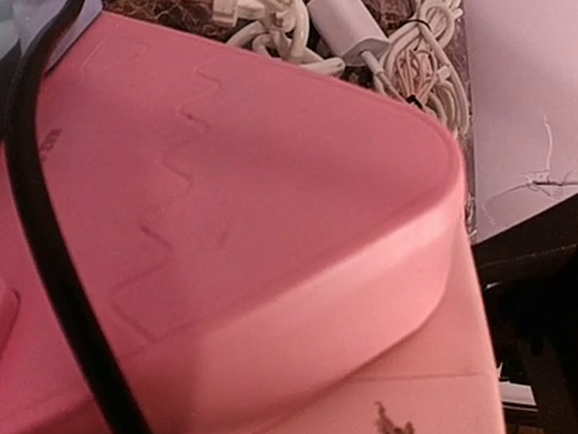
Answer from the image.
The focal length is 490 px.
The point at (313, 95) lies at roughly 7.1 cm from the camera.
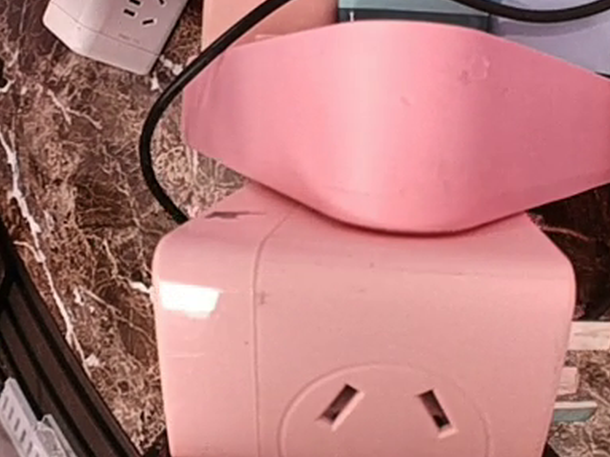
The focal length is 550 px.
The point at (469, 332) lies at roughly 6.9 cm from the camera.
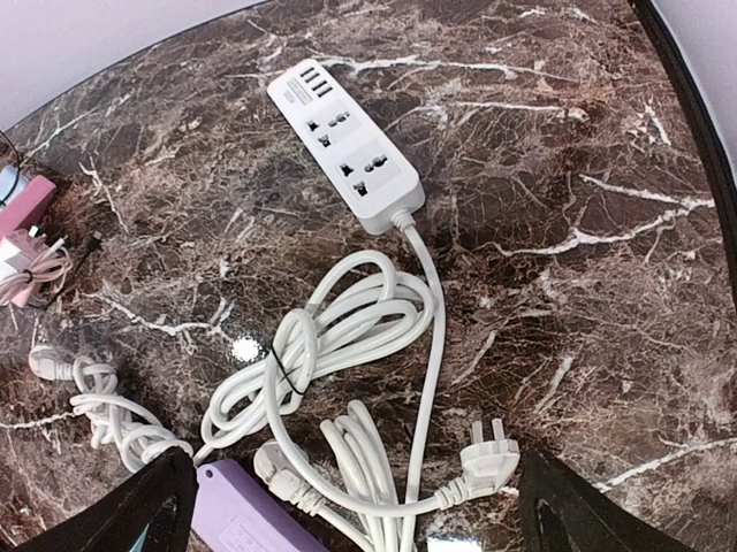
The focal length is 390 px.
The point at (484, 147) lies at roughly 26.8 cm from the camera.
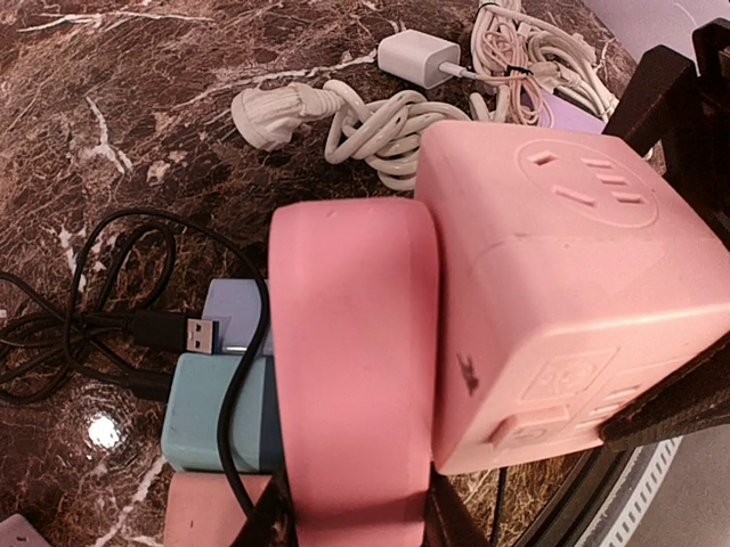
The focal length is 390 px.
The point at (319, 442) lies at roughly 6.8 cm from the camera.
